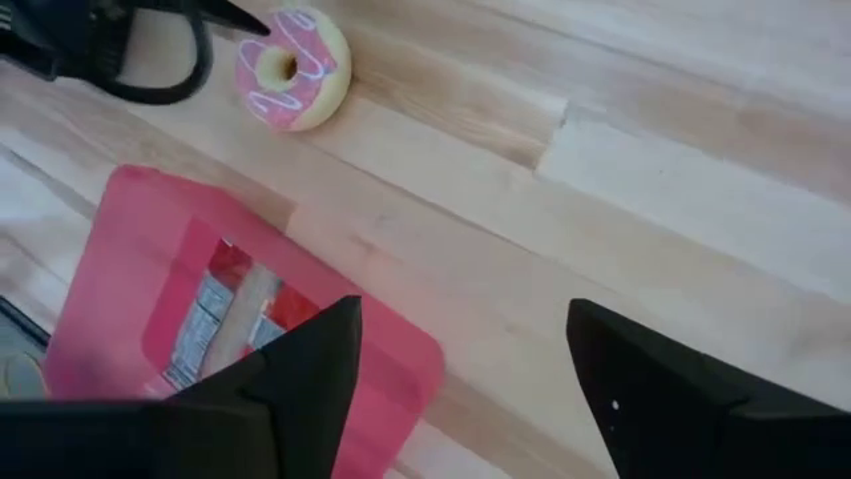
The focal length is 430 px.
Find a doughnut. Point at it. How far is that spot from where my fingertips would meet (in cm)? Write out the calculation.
Where the fingertips would meet: pixel (468, 315), depth ≈ 10.9 cm
Doughnut: pixel (294, 64), depth ≈ 28.9 cm
Forward = object depth - fingertip depth = 28.9 - 10.9 = 18.0 cm
Right of the fingertips ≈ -9.9 cm
Down from the fingertips ≈ -13.8 cm
Straight-line distance = √(forward² + right² + down²) = √(18.0² + (-9.9)² + (-13.8)²) = 24.7 cm
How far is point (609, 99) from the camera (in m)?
0.244
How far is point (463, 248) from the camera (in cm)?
27.7
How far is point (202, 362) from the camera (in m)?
0.327
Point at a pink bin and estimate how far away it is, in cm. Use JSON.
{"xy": [169, 218], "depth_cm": 33.3}
